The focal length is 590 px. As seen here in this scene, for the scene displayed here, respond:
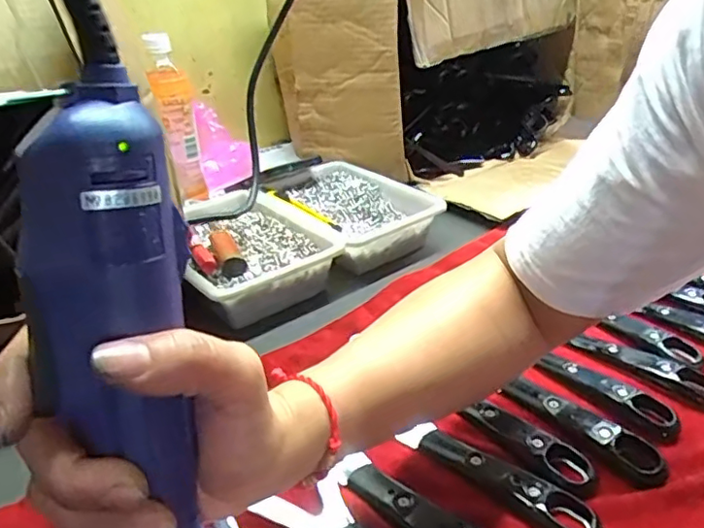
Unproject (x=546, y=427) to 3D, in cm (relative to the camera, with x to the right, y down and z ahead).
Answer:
(13.6, 11.4, 40.8)

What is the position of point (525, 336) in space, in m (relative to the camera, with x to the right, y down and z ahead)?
(0.104, 0.043, 0.351)

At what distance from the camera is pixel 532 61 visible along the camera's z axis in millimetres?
932

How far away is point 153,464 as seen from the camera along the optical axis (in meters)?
0.206

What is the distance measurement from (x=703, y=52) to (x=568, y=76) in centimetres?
76.6

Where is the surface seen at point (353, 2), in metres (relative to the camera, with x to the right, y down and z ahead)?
(0.003, -0.310, 0.696)

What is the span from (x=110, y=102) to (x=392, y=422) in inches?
7.67

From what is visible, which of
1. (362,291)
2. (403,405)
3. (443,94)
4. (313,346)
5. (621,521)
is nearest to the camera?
(403,405)

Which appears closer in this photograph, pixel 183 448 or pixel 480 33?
pixel 183 448

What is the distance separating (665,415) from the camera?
1.376 ft

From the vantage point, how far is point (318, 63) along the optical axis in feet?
2.423

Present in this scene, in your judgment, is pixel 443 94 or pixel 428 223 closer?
pixel 428 223

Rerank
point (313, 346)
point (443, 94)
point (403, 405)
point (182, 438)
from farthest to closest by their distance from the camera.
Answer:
point (443, 94)
point (313, 346)
point (403, 405)
point (182, 438)

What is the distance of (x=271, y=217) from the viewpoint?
0.645 meters

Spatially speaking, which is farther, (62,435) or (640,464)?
(640,464)

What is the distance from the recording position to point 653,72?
10.32 inches

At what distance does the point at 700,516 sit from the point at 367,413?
230 mm

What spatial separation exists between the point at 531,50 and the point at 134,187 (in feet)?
2.879

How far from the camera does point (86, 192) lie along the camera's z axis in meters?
0.177

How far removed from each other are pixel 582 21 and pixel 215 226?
2.142ft

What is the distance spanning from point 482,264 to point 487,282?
0.060 feet

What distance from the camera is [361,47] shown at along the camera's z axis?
709 mm

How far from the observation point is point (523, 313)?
0.356 meters
